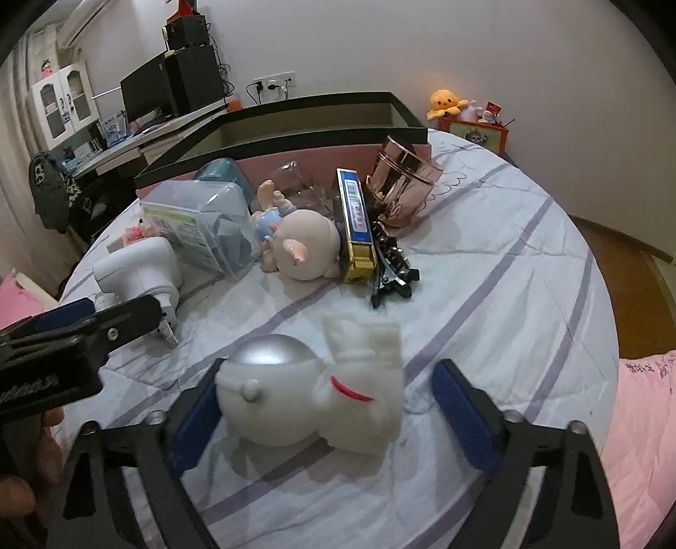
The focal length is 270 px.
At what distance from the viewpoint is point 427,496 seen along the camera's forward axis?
70mm

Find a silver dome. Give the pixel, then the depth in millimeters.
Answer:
(311, 397), 83 millimeters

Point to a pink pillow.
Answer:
[651,427]

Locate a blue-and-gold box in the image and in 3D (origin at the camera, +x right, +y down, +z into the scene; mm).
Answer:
(355, 223), at (10, -29, 153)

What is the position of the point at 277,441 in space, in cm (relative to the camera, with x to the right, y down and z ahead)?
(-2.2, 5.9, 8.1)

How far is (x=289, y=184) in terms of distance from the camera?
192mm

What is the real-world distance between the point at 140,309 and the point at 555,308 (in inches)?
8.79

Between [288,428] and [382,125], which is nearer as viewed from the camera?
[288,428]

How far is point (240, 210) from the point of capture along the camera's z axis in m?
0.147

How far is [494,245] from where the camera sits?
0.528 feet

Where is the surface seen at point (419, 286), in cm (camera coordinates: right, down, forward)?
(4.5, 0.6, 14.3)

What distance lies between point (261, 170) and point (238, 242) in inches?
3.07

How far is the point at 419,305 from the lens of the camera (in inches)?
5.30

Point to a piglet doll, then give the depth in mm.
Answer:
(303,245), 137 mm

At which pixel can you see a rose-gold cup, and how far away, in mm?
(403, 184), 160 mm

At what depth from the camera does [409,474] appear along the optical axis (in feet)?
0.256

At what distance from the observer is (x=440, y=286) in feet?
0.466

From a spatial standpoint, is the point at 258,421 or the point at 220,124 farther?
the point at 220,124

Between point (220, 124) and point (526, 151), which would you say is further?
point (526, 151)

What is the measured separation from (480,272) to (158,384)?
194 mm

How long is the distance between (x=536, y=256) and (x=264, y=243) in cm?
18.8

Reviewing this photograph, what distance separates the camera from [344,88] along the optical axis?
3.746ft
